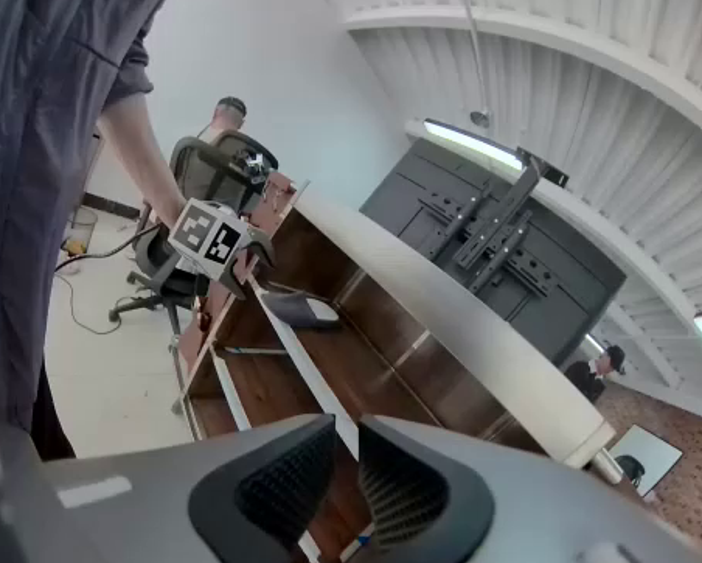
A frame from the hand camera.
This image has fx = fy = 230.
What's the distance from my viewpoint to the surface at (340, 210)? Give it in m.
0.481 m

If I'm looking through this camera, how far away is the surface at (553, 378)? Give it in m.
0.215 m

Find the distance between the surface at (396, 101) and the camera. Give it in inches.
105.8 in

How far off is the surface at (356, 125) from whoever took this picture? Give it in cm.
257.5 cm

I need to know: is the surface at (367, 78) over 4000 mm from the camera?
no

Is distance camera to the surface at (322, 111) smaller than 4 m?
yes

